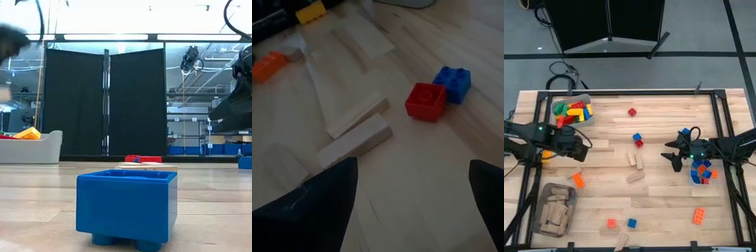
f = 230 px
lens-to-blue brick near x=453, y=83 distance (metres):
0.220
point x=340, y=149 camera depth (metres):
0.223
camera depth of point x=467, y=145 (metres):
0.196
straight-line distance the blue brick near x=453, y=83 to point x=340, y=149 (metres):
0.128
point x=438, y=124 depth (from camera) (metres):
0.221
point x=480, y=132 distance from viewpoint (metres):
0.201
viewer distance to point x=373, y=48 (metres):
0.363
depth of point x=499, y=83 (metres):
0.230
